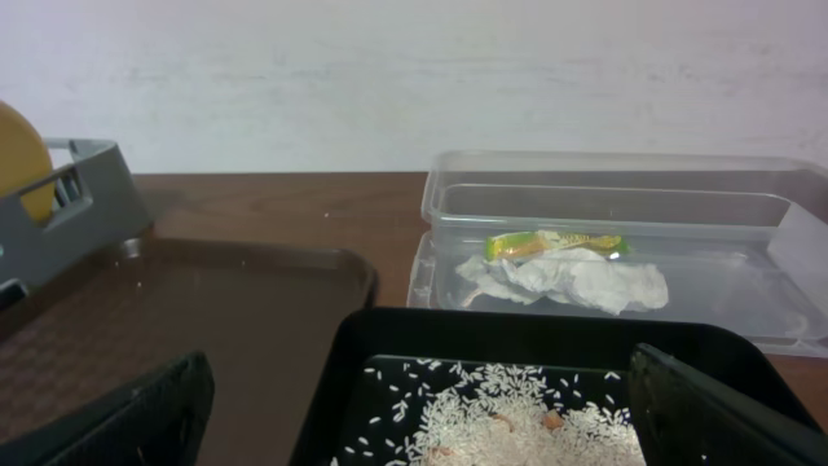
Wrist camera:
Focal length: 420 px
the tub at column 621, row 246 sideways correction (centimeters) ... 19 to the right
fingertip advance needed to reach the tub at column 621, row 246 (centimeters) ... 27
